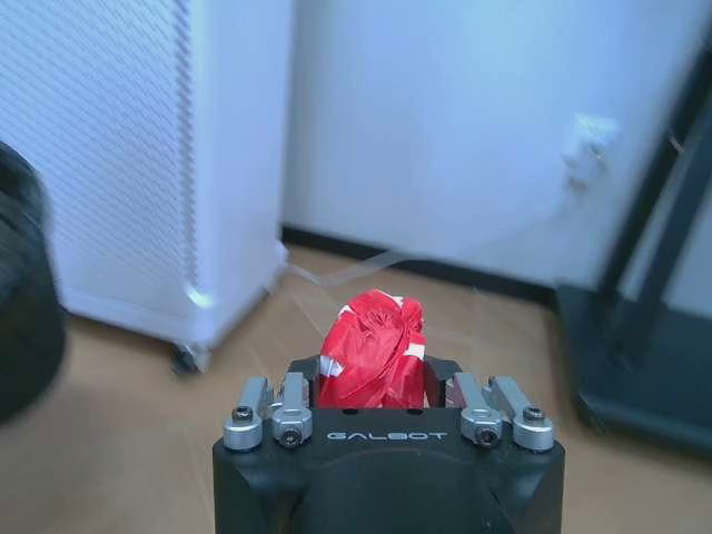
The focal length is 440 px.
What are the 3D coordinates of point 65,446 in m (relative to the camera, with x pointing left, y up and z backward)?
(0.374, -0.230, -0.564)

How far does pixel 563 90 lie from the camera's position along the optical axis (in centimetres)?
86.5

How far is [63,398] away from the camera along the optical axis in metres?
0.63

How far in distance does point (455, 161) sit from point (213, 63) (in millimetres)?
609

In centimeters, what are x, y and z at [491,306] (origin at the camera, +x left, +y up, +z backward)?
(-33.0, -8.4, -103.1)

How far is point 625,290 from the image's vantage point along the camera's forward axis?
0.98 metres

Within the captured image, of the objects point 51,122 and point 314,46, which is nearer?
point 51,122

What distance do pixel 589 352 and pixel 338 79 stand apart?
0.75 metres

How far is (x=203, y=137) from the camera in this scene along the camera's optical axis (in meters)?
0.55

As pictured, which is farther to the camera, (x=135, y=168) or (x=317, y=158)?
(x=317, y=158)

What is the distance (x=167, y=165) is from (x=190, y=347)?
29.0 cm

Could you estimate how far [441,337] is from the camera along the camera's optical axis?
0.89 meters

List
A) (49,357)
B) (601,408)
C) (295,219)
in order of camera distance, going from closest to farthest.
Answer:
(49,357)
(601,408)
(295,219)

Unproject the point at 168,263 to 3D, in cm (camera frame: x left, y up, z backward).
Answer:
(26.2, 1.1, -62.2)

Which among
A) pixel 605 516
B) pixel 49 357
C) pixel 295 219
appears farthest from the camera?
pixel 295 219

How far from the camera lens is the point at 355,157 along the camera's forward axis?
103.8 cm

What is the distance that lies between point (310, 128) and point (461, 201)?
39.5 cm

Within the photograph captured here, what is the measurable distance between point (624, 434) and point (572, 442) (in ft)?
0.35

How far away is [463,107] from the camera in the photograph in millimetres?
927

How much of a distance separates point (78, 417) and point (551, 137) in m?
0.98

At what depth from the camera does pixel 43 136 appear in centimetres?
58.5

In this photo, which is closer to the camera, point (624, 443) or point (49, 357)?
point (49, 357)

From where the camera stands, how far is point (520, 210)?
3.223 feet
